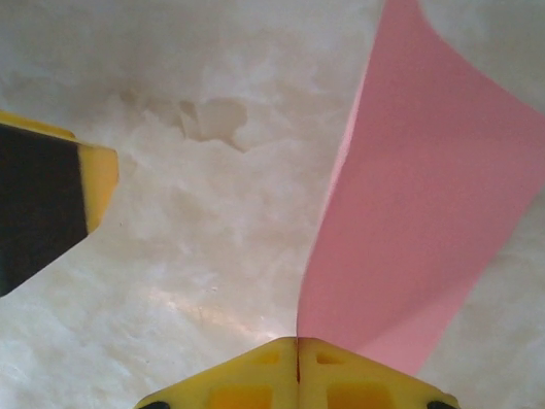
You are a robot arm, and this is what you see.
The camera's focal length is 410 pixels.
**Question:** Say the depth of the paper seen at (426, 212). Report lengths in cm. A rough figure will do. Answer in JSON.
**Answer:** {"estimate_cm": 21}

**Question:** What's the range from the camera to point (218, 263), in cm? A rough figure will do. Answer in JSON.
**Answer:** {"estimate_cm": 24}

**Question:** What's the range from the camera to point (421, 259), in cm? A rough figure will do. Answer in JSON.
**Answer:** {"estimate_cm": 22}

**Question:** Range to point (386, 99), in cm? A rough figure will do. Answer in JSON.
**Answer:** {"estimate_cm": 21}

**Question:** Taking depth into account, what's the distance between point (336, 12) and point (421, 259), in cm? A rough figure will do. Answer in JSON.
**Answer:** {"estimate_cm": 14}

